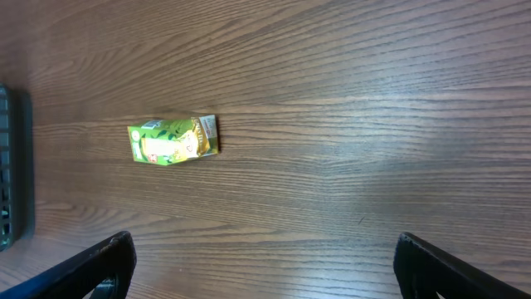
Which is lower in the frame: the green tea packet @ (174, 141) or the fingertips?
the fingertips

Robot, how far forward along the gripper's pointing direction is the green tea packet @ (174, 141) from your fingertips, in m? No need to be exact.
around 0.25 m

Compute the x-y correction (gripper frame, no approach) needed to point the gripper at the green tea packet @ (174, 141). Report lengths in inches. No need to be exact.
left: 5 in / down: 3 in

